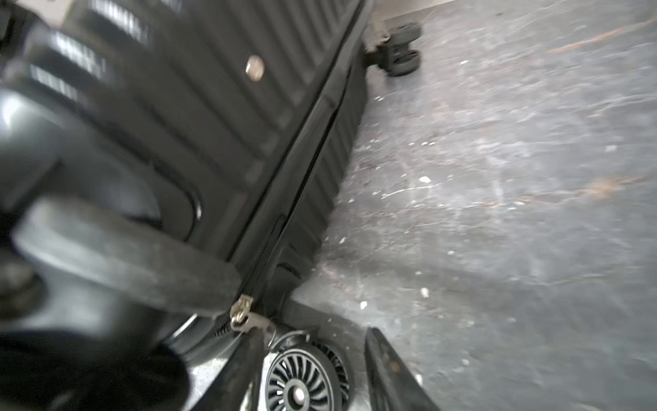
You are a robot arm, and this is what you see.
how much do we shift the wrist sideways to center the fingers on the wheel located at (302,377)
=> 1.2 cm to the left.
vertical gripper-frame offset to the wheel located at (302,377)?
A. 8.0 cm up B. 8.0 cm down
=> B
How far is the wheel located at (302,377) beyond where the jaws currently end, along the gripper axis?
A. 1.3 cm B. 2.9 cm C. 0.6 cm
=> B
